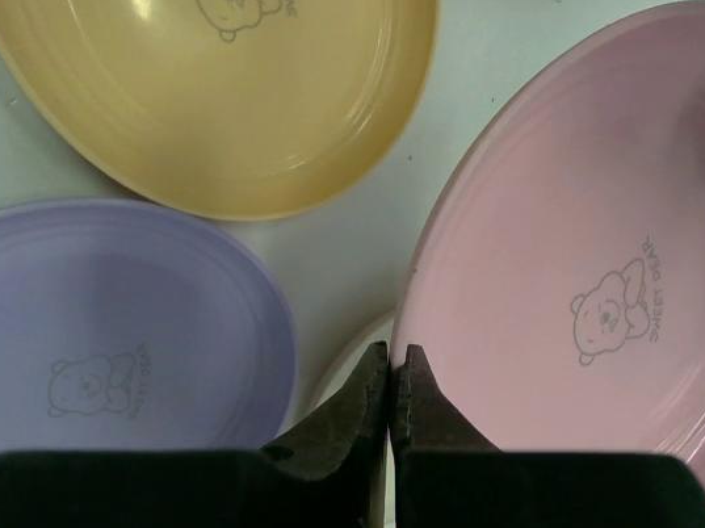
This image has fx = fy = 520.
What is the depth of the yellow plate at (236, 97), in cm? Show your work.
True size: about 17.6 cm
Opposite edges: (30, 97), (418, 97)
Apparent size = 418 - 30 = 388 px
Distance from the camera = focal length * true size / apparent size = 520 * 17.6 / 388 = 23.6 cm
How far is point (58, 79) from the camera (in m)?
0.193
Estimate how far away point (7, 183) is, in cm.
20.3
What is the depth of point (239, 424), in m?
0.306
